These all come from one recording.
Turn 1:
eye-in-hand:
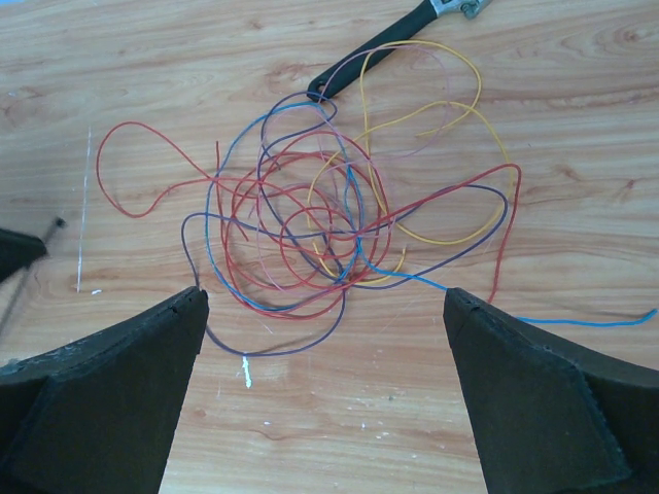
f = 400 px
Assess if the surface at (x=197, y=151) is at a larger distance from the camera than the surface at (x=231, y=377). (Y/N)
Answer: Y
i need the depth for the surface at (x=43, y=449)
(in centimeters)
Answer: The depth is 6.3 centimetres.
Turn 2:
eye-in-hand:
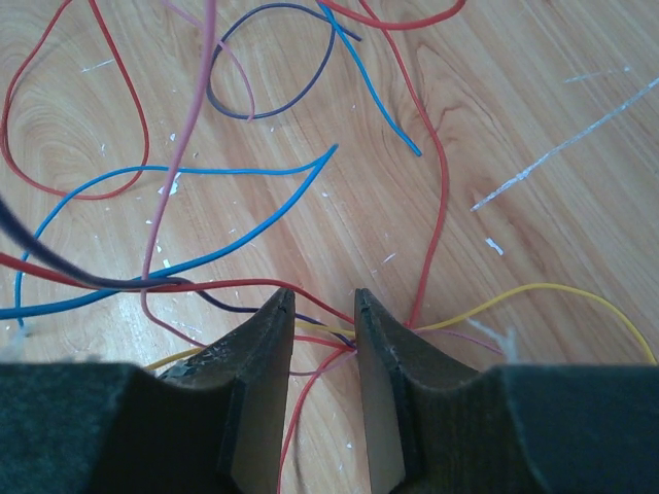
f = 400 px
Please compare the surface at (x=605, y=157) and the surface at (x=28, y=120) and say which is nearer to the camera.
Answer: The surface at (x=605, y=157) is closer.
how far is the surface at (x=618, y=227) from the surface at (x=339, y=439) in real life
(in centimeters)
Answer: Around 15.1 centimetres.
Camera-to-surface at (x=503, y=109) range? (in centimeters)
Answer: Depth: 19.3 centimetres.
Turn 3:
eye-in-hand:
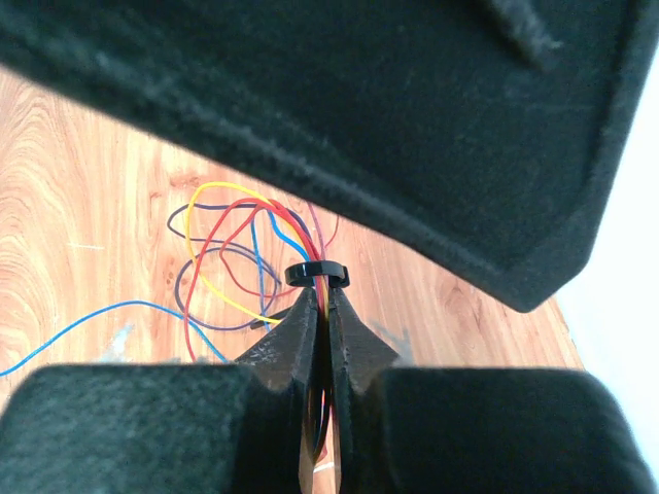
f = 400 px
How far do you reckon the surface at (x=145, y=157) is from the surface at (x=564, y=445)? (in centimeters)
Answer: I get 36.4 centimetres.
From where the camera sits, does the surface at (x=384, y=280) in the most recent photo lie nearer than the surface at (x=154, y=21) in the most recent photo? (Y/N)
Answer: N
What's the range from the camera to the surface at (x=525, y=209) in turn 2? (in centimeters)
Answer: Approximately 17.9 centimetres.
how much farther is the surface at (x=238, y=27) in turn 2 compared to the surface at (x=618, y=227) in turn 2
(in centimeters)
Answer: By about 5.2 centimetres.
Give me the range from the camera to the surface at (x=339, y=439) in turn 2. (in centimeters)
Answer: Looks like 16.6 centimetres.
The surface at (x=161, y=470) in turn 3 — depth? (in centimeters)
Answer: Roughly 2.8 centimetres.
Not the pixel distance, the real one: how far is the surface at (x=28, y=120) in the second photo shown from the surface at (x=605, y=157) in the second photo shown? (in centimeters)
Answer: ~30.3 centimetres
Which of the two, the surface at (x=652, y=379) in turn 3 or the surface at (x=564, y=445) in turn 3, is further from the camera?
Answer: Farther: the surface at (x=652, y=379) in turn 3
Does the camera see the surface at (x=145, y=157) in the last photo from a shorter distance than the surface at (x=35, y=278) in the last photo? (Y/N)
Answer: N
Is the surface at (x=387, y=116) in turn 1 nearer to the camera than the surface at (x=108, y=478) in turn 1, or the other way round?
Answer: That's the surface at (x=108, y=478) in turn 1.
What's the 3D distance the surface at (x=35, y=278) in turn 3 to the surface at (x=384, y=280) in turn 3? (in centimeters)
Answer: ~27.8 centimetres
